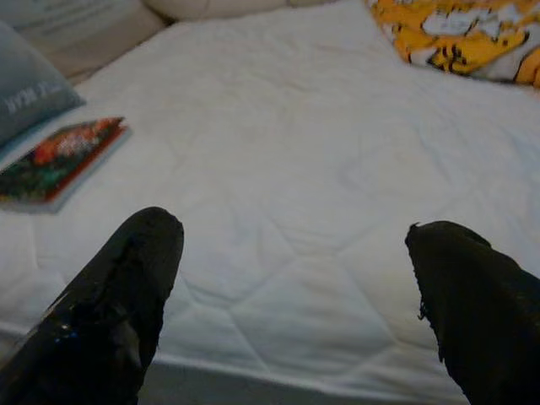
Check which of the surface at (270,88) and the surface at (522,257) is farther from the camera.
surface at (270,88)

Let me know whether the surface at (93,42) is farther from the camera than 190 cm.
no

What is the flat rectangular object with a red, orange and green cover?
a book

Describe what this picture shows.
Two black gripper fingers reach over a white quilted surface like a mattress, with a colourful book, some pillows and a patterned orange and white cloth around its edges.

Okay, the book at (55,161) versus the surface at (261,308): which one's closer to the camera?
surface at (261,308)

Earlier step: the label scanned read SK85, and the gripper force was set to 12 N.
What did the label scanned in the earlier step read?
The scanned label read SK85.

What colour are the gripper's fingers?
black

